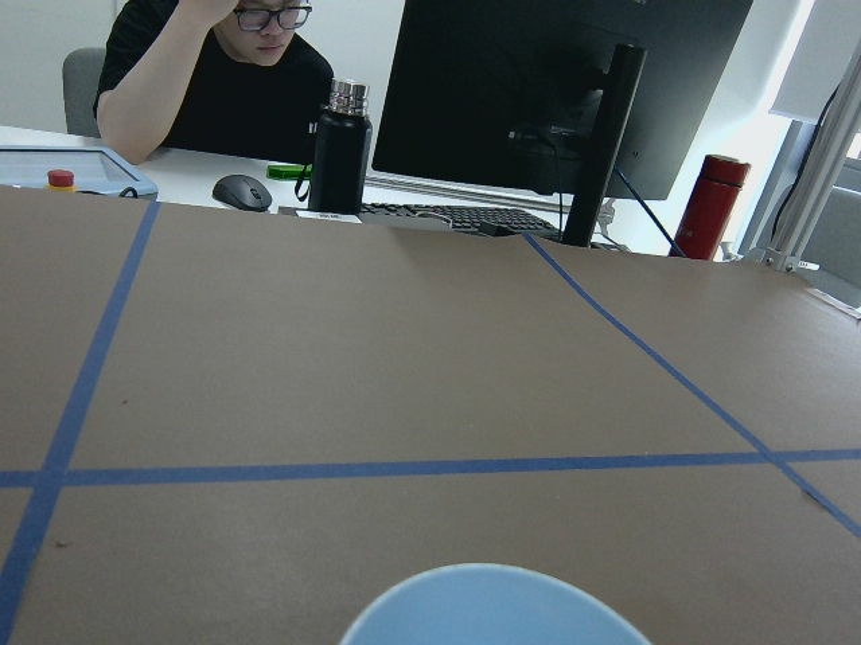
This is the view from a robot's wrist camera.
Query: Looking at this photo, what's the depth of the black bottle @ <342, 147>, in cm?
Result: Approximately 77.3 cm.
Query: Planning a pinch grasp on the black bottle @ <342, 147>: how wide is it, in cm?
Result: It's about 6.6 cm across.
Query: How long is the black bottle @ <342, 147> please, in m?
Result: It's about 0.161 m long.
